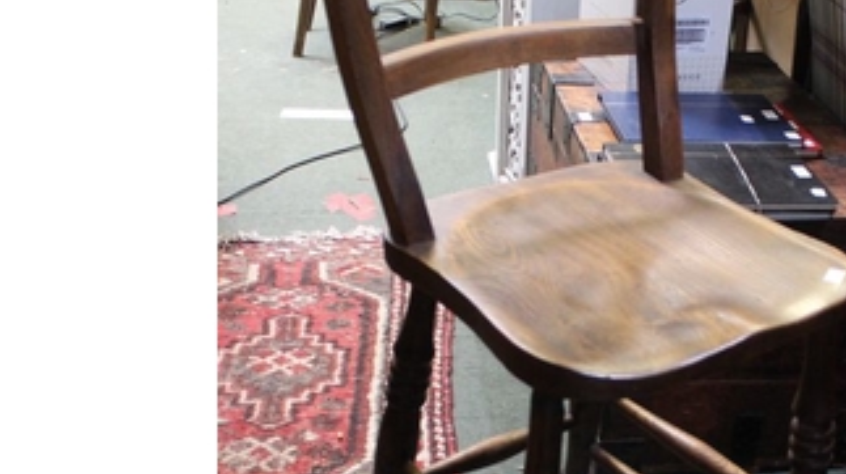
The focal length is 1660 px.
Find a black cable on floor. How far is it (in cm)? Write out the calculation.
Position in the image: (305, 163)
Edge pixels: (218, 202), (407, 119)
Size in the image = √((407 − 218)² + (202 − 119)²) = 206 px
Physical size ≈ 39.5 cm
Distance = focal length × physical size / size in the image = 1660 × 39.5 / 206 = 318.3 cm
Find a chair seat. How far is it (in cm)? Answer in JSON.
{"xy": [619, 273], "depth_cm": 155.1}
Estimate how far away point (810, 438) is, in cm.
170.2
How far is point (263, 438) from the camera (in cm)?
238.1
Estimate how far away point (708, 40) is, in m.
2.41
